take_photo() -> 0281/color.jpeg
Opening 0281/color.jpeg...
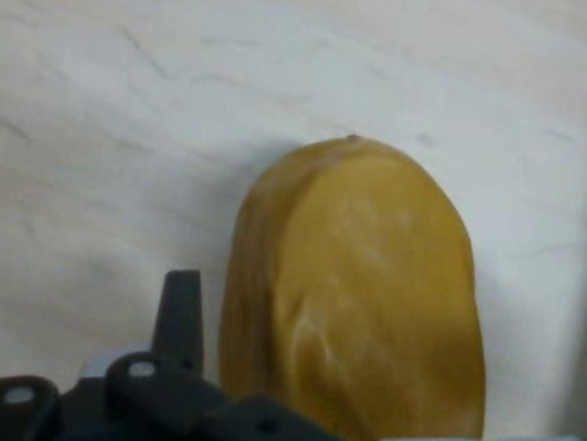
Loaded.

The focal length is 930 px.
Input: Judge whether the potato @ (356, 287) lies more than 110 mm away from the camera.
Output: yes
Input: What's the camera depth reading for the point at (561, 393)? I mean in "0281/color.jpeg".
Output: approx. 243 mm
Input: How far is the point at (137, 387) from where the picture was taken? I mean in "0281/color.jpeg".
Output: approx. 131 mm
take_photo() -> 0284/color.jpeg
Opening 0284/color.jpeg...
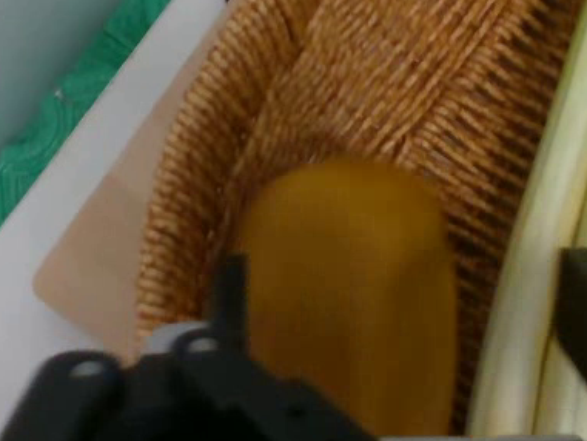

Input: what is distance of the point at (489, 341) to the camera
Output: approx. 234 mm
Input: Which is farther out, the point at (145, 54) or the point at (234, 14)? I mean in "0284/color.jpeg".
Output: the point at (145, 54)
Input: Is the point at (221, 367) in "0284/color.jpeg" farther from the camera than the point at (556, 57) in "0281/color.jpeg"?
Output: no
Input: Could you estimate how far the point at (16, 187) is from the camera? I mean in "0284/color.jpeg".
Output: approx. 548 mm
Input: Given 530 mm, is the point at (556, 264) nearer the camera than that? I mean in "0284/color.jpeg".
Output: yes
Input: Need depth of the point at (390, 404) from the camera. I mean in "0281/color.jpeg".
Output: approx. 181 mm
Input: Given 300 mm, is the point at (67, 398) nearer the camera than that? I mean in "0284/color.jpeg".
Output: yes
